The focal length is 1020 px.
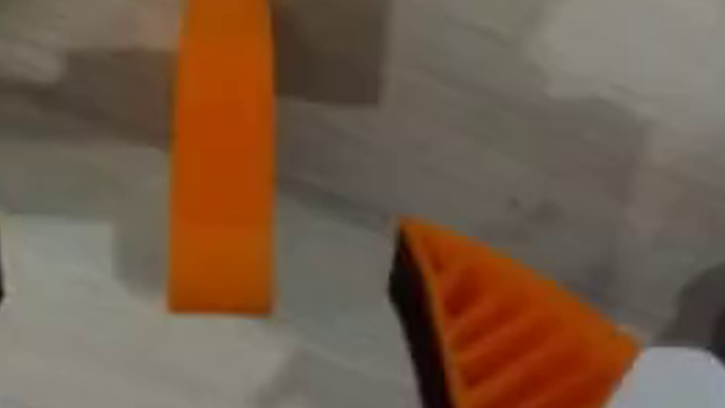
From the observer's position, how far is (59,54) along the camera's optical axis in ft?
0.823

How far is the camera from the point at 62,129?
26.0cm

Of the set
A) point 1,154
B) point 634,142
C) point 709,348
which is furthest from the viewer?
point 709,348

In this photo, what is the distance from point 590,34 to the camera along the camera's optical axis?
0.878 feet

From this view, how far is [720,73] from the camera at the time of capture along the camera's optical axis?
277 millimetres

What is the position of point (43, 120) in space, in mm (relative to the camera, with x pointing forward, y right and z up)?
(258, -84, 22)

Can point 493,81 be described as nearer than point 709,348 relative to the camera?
Yes

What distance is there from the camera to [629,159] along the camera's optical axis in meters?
0.285

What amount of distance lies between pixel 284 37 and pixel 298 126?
2.4 cm

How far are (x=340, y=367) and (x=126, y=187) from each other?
8.4 centimetres

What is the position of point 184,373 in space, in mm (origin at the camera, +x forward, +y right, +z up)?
(298, -53, -50)

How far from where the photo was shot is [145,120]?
0.858 feet

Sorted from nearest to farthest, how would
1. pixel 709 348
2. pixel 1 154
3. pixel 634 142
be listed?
pixel 1 154 < pixel 634 142 < pixel 709 348

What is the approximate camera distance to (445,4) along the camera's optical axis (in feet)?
0.849

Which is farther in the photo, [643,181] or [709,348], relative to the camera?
[709,348]

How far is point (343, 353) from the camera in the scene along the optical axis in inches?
11.88

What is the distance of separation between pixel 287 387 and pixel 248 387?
12mm

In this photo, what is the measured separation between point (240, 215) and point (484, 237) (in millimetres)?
116

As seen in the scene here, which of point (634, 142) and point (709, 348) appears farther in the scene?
point (709, 348)

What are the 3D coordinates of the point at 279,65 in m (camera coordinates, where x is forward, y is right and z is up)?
(0.260, -0.022, 0.036)

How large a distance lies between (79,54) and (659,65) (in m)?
0.146

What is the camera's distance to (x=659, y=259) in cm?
30.0

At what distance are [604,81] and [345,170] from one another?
0.068m
